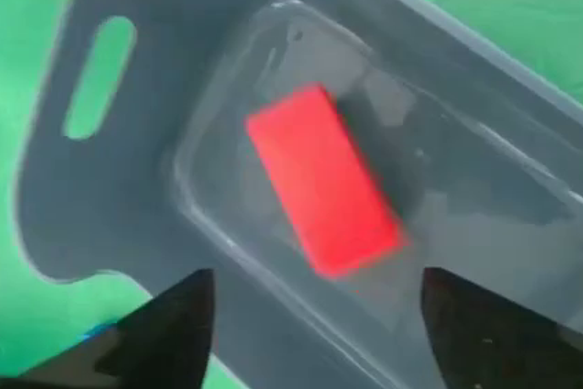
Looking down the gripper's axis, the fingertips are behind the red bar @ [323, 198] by 4.8 cm.
